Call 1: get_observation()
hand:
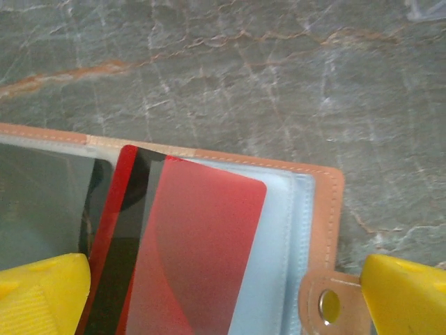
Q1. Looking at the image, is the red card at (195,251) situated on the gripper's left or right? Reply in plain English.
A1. In the photo, the red card at (195,251) is found to the left of the gripper.

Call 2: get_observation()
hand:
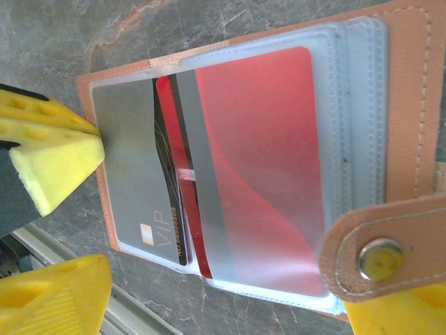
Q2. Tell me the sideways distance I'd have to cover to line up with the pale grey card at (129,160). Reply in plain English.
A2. The TCP must translate sideways to align with the pale grey card at (129,160), by 1.9 inches to the left.

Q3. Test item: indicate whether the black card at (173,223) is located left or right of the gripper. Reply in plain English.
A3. To reach the black card at (173,223), the hand has to go left.

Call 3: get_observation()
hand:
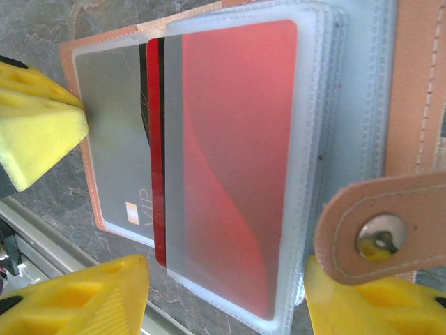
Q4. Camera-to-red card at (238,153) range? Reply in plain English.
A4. The distance between the lens and the red card at (238,153) is 3.0 inches.

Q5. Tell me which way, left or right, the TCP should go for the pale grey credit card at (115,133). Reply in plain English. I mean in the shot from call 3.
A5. To grasp the pale grey credit card at (115,133), the jaws have to slide left.

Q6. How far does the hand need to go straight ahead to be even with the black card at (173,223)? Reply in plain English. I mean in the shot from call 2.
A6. The forward distance from the fingertips along the gripper's pointing direction to the black card at (173,223) is 1.3 inches.

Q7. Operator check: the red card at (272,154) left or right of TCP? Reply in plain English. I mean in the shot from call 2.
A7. In the photo, the red card at (272,154) is found to the right of the gripper.

